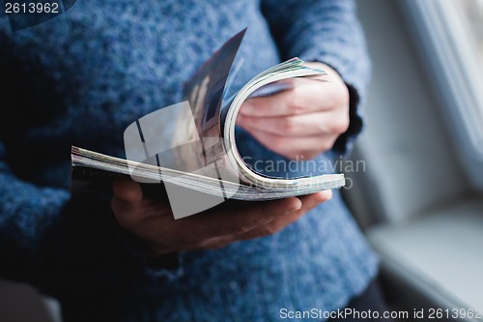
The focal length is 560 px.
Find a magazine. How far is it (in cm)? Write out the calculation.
Position in the image: (205, 138)
Edge pixels: (73, 167), (323, 73)
Span in the image = sqrt((323 - 73)**2 + (167 - 73)**2) = 267 px
True span ~ 21.0 cm
Depth = focal length * true span / span in the image = 560 * 21.0 / 267 = 44.0 cm
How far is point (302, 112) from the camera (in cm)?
50.3
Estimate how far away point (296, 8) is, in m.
0.630
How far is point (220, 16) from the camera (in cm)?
56.6
